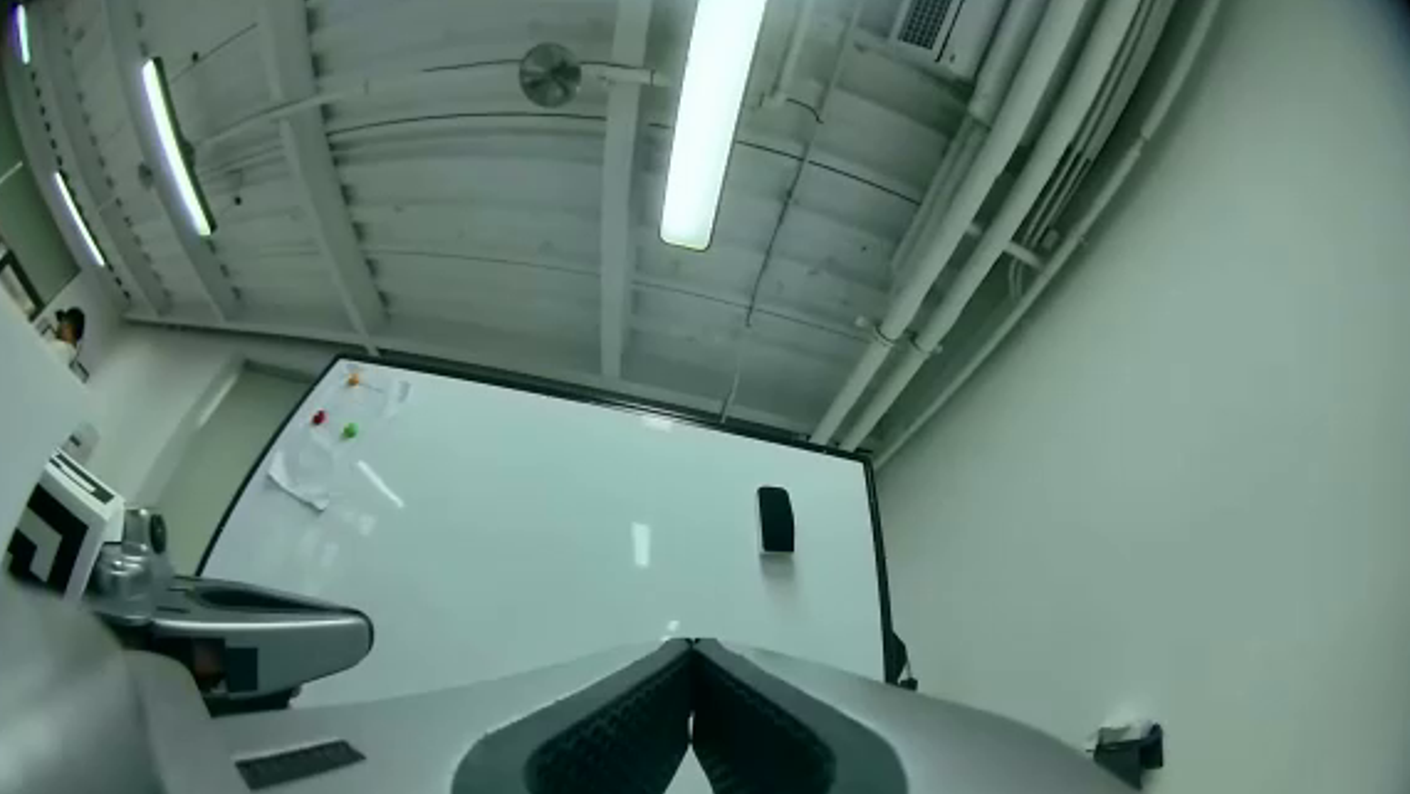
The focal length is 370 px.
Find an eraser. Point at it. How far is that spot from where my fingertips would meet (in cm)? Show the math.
Where the fingertips would meet: pixel (673, 627), depth: about 10.7 cm
Eraser: pixel (777, 518), depth: about 58.5 cm
Forward = object depth - fingertip depth = 58.5 - 10.7 = 47.8 cm
Right of the fingertips: about 13.7 cm
Down from the fingertips: about 5.3 cm
Distance = sqrt(forward^2 + right^2 + down^2) = sqrt(47.8^2 + 13.7^2 + 5.3^2) = 50.0 cm
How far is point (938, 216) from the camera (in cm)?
107.6
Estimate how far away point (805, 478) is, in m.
0.684
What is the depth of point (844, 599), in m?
0.558
